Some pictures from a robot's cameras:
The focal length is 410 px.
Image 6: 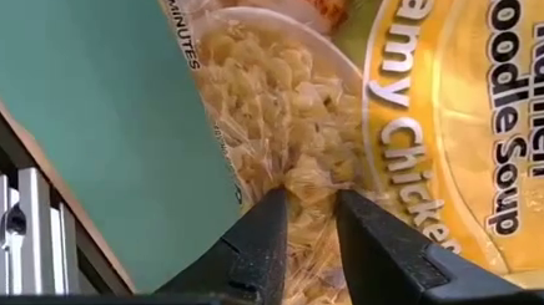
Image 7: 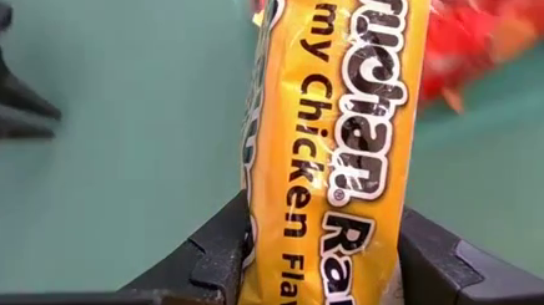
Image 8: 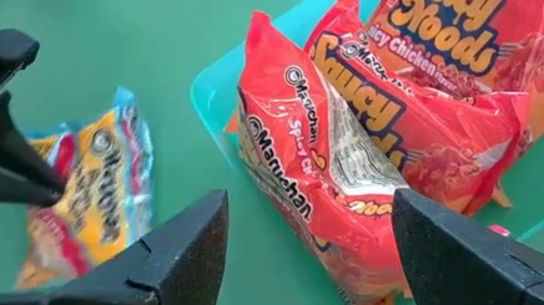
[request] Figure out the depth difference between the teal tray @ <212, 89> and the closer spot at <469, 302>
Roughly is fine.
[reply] around 191 mm
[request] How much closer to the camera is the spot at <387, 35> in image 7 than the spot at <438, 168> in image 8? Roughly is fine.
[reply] 128 mm
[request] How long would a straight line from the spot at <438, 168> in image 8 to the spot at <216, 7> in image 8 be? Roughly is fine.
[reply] around 265 mm
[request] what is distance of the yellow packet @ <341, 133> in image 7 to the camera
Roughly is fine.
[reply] around 69 mm
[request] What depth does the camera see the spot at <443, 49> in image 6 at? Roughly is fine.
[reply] around 88 mm
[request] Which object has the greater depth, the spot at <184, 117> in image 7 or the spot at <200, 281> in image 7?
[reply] the spot at <184, 117> in image 7
